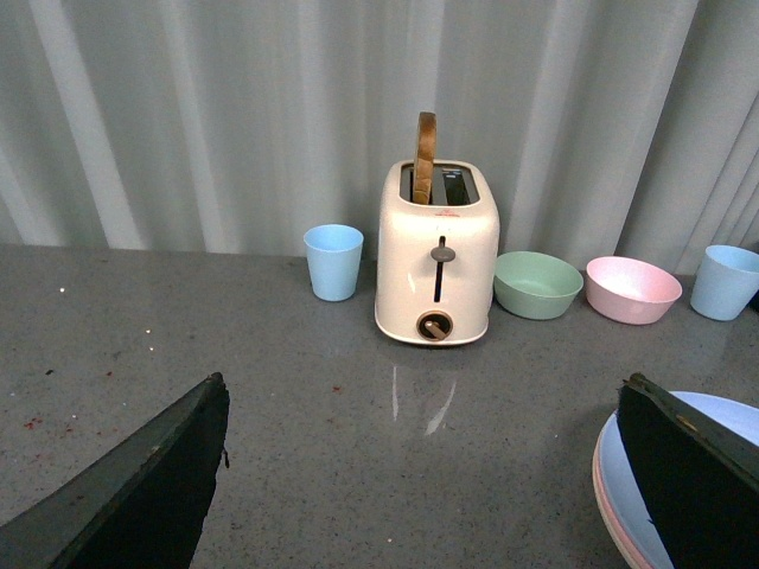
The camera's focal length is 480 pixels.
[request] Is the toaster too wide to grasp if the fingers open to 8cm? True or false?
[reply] True
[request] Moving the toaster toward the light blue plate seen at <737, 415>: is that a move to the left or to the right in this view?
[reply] Right
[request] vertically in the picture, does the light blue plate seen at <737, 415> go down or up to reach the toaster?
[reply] Up
